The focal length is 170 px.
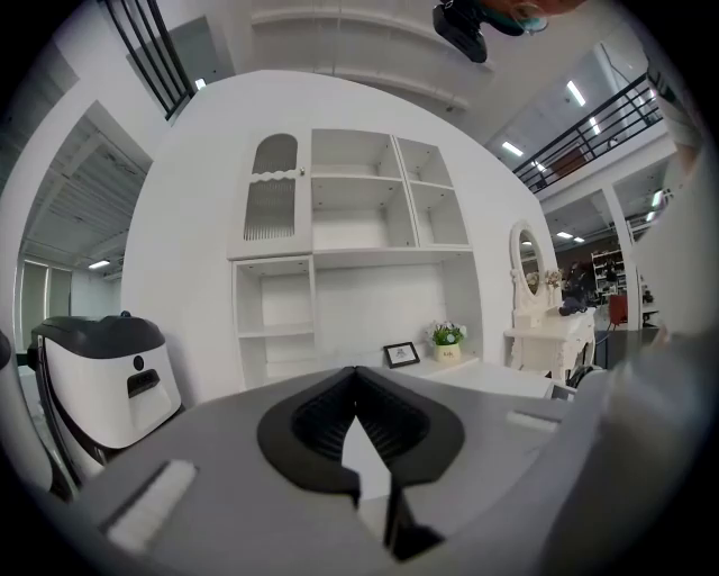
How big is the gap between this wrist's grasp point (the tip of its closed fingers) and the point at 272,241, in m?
0.537

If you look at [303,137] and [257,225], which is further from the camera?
[303,137]

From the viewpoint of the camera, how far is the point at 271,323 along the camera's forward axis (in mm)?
732

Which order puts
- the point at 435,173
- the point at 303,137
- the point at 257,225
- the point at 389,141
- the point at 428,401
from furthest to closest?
the point at 435,173
the point at 389,141
the point at 303,137
the point at 257,225
the point at 428,401

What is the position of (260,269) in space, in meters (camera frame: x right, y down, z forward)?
(-0.366, -0.061, 0.594)

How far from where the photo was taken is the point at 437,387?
74 millimetres

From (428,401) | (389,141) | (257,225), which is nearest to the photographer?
(428,401)

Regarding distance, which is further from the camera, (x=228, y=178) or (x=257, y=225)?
(x=228, y=178)

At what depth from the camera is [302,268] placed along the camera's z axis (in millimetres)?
664

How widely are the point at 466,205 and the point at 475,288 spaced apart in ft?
2.352

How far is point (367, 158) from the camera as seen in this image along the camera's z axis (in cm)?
84.1

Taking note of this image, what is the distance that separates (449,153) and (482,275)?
1017mm

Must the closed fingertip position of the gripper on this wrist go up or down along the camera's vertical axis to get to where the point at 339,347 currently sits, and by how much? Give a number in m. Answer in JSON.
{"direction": "down", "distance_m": 0.236}

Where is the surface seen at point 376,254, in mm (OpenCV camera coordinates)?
(78, -116, 635)

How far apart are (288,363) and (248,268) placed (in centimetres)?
46.8

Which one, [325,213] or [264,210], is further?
[325,213]

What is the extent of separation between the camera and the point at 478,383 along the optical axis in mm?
473

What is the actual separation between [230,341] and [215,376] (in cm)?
22.4

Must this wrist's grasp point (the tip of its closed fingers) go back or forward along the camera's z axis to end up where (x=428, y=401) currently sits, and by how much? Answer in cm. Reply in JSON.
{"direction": "back", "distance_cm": 4.6}

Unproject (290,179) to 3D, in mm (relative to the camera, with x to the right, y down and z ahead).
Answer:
(-247, -398, 553)

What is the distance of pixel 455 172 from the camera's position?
41.03 inches

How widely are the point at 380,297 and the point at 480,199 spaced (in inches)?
44.60

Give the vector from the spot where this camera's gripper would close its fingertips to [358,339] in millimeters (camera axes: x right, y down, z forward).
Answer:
(4, 203, 675)

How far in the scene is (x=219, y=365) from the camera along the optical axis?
659 mm

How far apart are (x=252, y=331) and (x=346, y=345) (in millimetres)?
422

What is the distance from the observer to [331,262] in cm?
69.9

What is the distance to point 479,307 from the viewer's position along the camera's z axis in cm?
65.7
